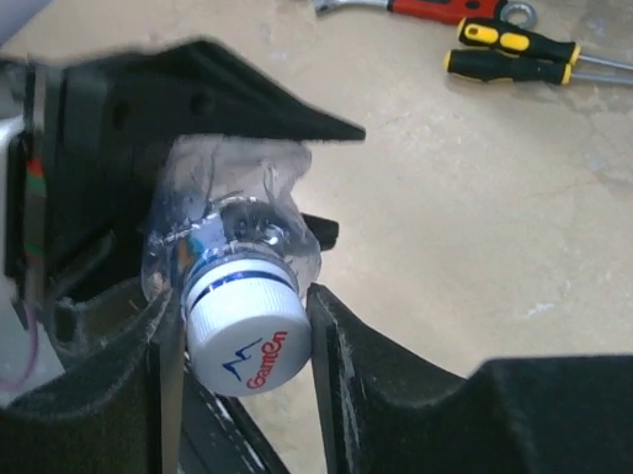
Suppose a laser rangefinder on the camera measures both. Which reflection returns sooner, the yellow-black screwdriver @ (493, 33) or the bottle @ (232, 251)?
the bottle
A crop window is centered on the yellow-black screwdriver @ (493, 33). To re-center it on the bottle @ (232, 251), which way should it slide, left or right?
left
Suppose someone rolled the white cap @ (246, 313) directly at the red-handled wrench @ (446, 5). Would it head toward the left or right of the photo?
right
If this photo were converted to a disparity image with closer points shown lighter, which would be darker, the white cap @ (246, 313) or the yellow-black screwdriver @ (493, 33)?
the yellow-black screwdriver
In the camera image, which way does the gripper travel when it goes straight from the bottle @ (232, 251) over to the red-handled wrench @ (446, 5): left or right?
right
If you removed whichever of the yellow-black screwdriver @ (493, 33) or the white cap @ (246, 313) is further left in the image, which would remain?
the yellow-black screwdriver
